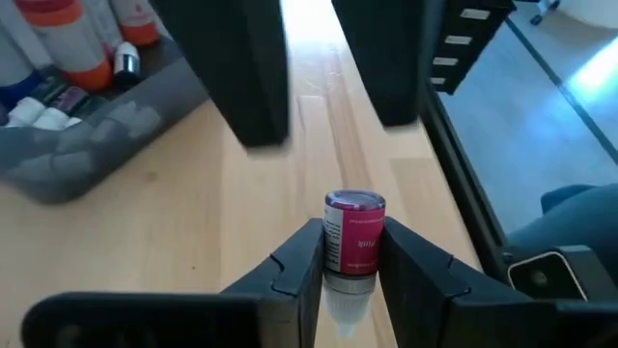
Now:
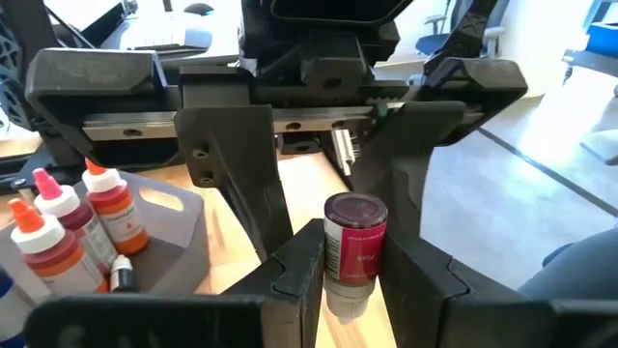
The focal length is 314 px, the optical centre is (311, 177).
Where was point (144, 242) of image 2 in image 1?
[153, 37]
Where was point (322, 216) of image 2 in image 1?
[350, 71]
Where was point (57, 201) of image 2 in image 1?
out of view
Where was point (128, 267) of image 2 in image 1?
[135, 56]
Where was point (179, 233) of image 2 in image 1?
hidden
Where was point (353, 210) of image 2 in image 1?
moved
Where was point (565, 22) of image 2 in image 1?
out of view
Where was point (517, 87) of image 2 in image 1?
moved
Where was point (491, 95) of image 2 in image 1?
moved
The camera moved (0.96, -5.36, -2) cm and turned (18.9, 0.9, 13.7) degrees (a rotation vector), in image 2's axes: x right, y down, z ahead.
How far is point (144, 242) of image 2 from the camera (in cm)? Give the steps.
In image 1: (153, 37)
Lens distortion: small
Corrected for the turn = (153, 37) rotated by (-18.9, -0.9, -13.7) degrees = (142, 186)
Disparity in y = 186 - 242 = -56 px
Pixels from centre = 186 - 177 = 9 px
Depth = (focal length * move down - pixels from centre * move ahead) / disparity = (314 * (-5.36) - 9 * (-2)) / (-56) = (-1683.04 - (-18)) / (-56) = -1665.04 / (-56) = 29.7 cm
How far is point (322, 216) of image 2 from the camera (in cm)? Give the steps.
In image 1: (350, 71)
Lens distortion: small
Corrected for the turn = (350, 71) rotated by (-18.9, -0.9, -13.7) degrees = (330, 172)
Disparity in y = 172 - 216 = -44 px
Pixels from centre = 172 - 177 = -5 px
Depth = (focal length * move down - pixels from centre * move ahead) / disparity = (314 * (-5.36) - (-5) * (-2)) / (-44) = (-1683.04 - 10) / (-44) = -1693.04 / (-44) = 38.5 cm
